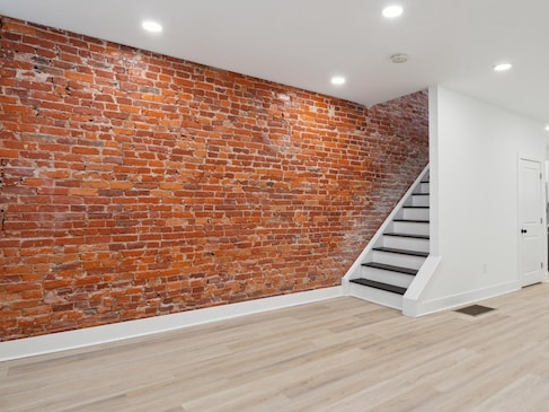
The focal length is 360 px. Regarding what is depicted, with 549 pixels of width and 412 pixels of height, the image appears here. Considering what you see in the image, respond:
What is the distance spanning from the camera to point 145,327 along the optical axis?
3575 mm

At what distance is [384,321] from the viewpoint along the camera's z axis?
12.5 ft

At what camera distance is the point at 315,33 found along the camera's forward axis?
309 cm

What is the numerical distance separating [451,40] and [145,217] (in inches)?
127

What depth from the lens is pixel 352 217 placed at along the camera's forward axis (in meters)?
5.05

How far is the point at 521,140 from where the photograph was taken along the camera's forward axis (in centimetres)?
523

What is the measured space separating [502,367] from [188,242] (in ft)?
9.79

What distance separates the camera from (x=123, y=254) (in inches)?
137

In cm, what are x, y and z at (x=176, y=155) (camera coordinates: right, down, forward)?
(-97, -51, 372)

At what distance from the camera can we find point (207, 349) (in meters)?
3.21

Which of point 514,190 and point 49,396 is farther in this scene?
point 514,190

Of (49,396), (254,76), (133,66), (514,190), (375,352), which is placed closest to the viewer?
(49,396)

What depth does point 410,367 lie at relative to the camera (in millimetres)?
2709

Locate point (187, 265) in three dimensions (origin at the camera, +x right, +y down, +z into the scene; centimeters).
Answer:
(-87, 61, 377)

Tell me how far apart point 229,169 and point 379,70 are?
1.96 meters

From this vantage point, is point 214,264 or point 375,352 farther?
point 214,264

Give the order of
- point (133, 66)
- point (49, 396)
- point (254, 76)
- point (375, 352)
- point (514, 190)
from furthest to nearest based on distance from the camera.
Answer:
point (514, 190)
point (254, 76)
point (133, 66)
point (375, 352)
point (49, 396)

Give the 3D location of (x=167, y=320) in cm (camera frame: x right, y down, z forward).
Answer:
(-104, 112, 368)

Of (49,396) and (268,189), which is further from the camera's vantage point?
(268,189)

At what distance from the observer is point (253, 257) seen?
4.19 m

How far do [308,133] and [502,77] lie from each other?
2314 millimetres

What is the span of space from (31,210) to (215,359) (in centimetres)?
193

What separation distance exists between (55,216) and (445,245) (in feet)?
13.2
